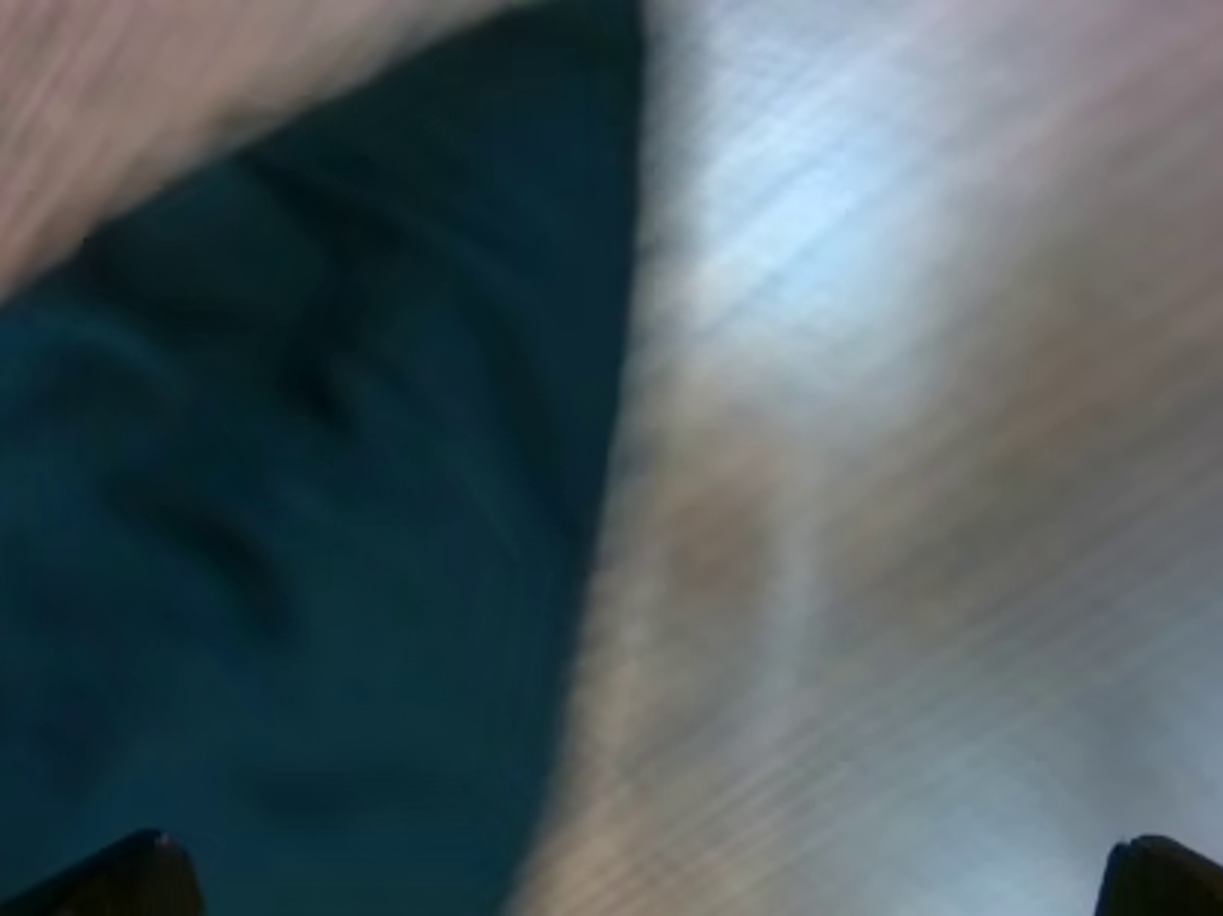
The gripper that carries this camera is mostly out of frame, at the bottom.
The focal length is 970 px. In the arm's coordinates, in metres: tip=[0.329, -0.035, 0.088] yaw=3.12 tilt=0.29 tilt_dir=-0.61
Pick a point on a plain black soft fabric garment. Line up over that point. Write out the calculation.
Plain black soft fabric garment: at (150, 545)
Spot straight below the gripper: (772, 583)
Offset right in the picture ≈ -0.143 m
Offset up in the picture ≈ -0.003 m
Picture right, in the arm's axes = (cos(yaw), sin(yaw)) = (cos(3.12), sin(3.12)) = (-1.000, 0.022)
Picture up, in the arm's axes = (-sin(yaw), cos(yaw)) = (-0.022, -1.000)
Move = offset right · picture right + offset up · picture up = -0.143 · (-1.000, 0.022) + (-0.003) · (-0.022, -1.000) = (0.143, 0.000) m
Goal = tip + move = (0.329, -0.035) + (0.143, 0.000) = (0.472, -0.035) m
Length of the move = √(0.143² + 0.000²) = 0.143 m
Lined up before moving (within 0.02 m)? 0.143 ≥ 0.02, so no
